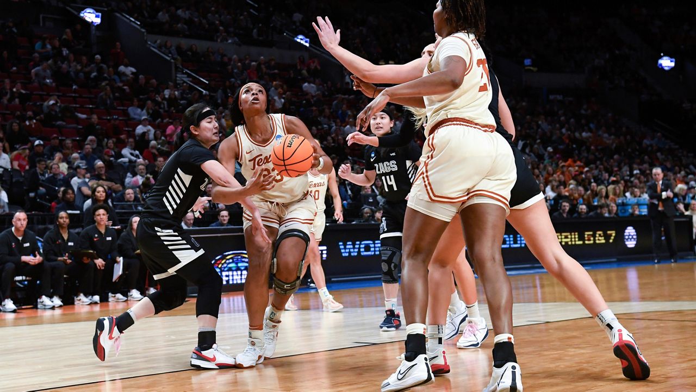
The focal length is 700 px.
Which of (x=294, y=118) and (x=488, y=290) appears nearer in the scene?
(x=488, y=290)

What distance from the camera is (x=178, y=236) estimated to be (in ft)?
17.1

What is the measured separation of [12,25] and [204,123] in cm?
1688

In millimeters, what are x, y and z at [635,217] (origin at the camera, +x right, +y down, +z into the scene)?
(7205, 545, 17641)

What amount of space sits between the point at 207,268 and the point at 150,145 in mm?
11654

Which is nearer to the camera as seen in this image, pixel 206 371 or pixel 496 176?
pixel 496 176

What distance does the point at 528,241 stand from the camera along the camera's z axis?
4309 mm

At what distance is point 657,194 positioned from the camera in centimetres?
1647

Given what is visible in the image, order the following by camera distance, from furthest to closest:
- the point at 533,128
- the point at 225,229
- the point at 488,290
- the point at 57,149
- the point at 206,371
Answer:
the point at 533,128
the point at 57,149
the point at 225,229
the point at 206,371
the point at 488,290

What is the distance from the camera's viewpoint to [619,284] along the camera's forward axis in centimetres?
1075

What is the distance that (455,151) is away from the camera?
12.1 ft

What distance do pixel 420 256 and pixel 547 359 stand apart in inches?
54.4

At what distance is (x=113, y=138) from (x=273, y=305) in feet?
39.9

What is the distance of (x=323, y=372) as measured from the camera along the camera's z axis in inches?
175

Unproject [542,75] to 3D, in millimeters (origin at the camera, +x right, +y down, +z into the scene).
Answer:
(8560, -5315, 30984)

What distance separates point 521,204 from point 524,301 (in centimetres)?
499

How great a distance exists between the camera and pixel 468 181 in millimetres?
3689

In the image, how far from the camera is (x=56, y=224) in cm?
1131

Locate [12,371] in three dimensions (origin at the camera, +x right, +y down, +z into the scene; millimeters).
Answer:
(-2349, 1230, 4930)

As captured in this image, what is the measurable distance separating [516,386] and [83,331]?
18.0 ft

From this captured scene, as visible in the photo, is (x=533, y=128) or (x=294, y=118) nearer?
(x=294, y=118)

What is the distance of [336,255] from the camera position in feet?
44.7

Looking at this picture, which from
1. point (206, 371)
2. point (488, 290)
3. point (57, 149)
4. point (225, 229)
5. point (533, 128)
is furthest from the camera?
point (533, 128)
